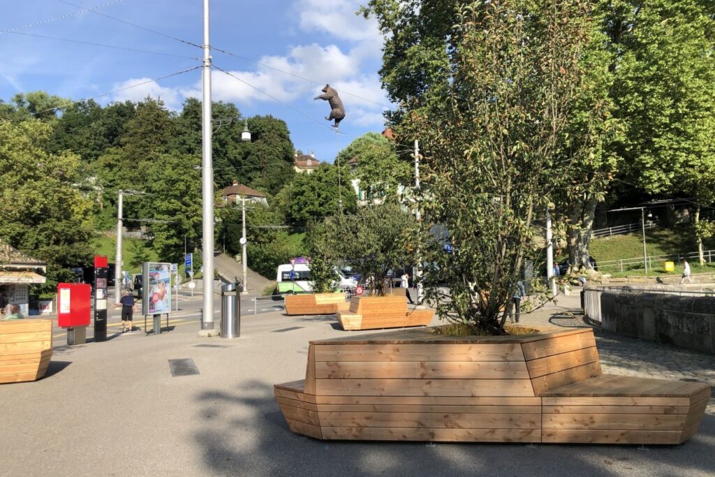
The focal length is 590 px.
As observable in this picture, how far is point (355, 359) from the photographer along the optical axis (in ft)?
16.7

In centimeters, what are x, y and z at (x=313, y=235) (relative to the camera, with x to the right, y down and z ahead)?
(-189, -12, 2502)

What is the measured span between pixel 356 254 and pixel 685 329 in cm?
1112

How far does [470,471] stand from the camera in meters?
4.35

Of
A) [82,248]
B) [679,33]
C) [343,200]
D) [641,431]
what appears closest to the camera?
[641,431]

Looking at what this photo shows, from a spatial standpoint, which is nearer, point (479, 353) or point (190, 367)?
point (479, 353)

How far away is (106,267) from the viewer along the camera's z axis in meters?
20.7

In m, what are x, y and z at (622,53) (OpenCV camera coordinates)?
(14.56, -10.17, 32.28)

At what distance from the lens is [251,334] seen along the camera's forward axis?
15.1 m

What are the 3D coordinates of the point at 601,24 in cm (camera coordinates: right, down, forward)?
(1283, -1123, 3088)

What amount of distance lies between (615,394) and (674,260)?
146 ft

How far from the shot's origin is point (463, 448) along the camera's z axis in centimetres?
489

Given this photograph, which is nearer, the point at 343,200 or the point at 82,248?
the point at 82,248

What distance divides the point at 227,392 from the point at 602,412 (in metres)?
4.60

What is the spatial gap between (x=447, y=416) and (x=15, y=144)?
152ft

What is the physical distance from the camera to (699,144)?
30.7 m

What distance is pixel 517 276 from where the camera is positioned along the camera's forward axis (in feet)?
20.9

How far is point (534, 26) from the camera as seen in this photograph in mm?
10000

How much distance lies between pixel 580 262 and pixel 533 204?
3122cm

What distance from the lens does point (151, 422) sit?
20.0ft

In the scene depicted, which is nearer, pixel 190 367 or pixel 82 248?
pixel 190 367

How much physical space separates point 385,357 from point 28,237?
39.5 meters

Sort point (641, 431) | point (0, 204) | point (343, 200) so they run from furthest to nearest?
point (343, 200)
point (0, 204)
point (641, 431)
